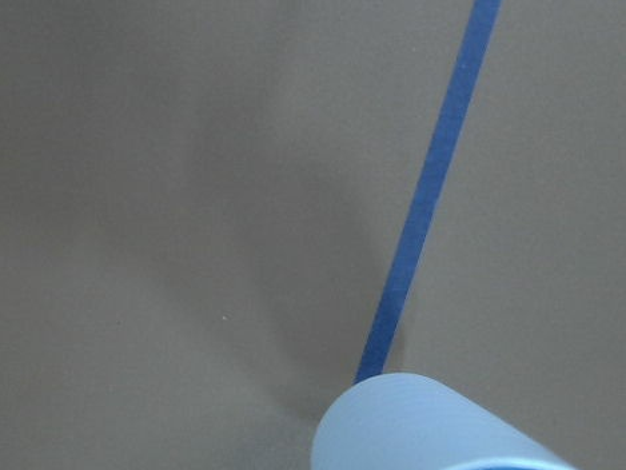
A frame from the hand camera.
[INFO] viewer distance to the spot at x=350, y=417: 19.8 cm
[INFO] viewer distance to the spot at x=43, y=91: 21.2 cm
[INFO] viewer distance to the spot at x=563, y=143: 24.7 cm
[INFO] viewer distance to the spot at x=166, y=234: 22.7 cm
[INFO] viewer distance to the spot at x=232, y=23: 21.9 cm
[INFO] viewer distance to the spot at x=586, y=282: 25.8 cm
